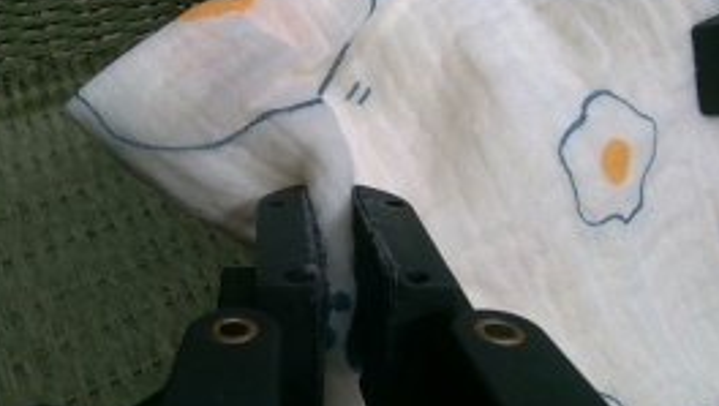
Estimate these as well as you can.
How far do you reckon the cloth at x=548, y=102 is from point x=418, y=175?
3.2 cm
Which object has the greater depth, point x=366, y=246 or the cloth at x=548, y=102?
The cloth at x=548, y=102
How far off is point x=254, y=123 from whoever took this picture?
9.3 cm
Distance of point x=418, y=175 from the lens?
11.0 cm
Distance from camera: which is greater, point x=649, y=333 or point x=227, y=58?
Point x=649, y=333
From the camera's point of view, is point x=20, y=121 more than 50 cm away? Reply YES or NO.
NO
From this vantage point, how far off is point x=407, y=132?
11.1 cm
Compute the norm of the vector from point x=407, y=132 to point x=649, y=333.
6.2 cm
